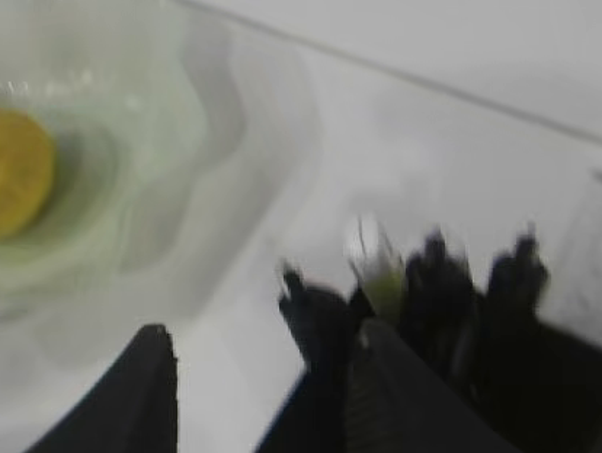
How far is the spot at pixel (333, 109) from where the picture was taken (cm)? About 34.9 cm.
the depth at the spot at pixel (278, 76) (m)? 0.367 m, roughly.
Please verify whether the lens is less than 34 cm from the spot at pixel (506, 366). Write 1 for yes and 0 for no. 1
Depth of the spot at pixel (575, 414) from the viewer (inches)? Around 6.8 in.
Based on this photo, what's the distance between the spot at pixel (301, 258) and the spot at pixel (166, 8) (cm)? About 13.8 cm, straight-line.
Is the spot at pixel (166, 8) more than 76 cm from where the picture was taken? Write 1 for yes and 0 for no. 0
